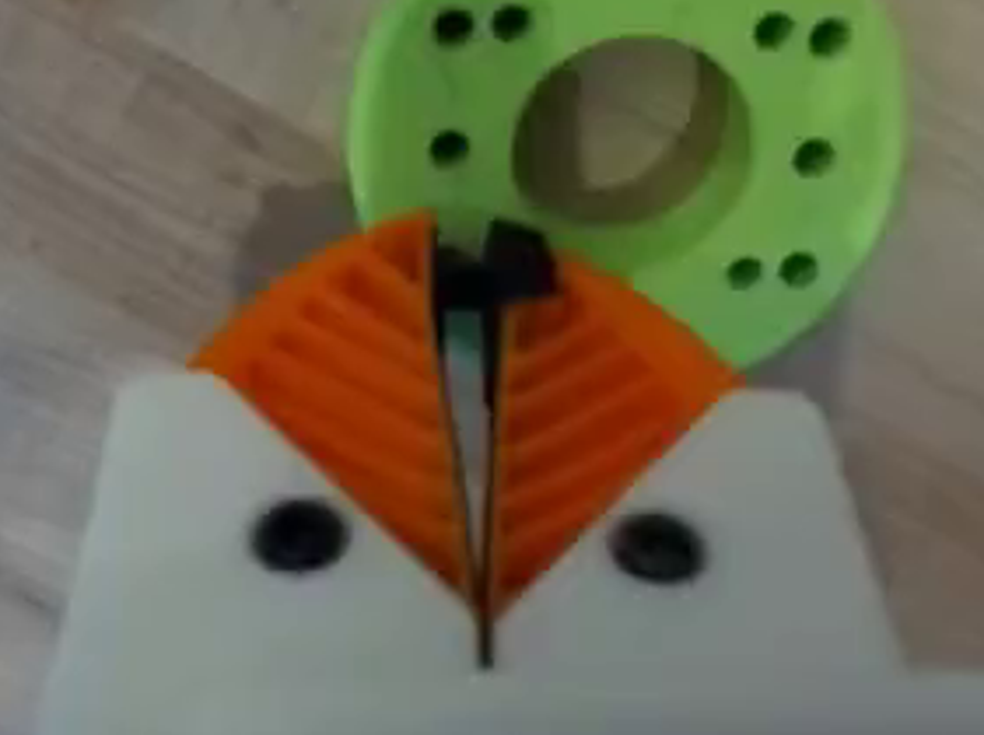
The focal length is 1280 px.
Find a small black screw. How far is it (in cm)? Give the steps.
Position in the image: (302, 533)
Edges: (253, 535), (348, 535)
Apparent size = 348 - 253 = 95 px
Real size ≈ 1.0 cm
Depth = focal length × real size / apparent size = 1280 × 1.0 / 95 = 13.5 cm
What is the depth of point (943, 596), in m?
0.253
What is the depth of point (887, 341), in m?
0.233
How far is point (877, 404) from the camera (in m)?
0.238
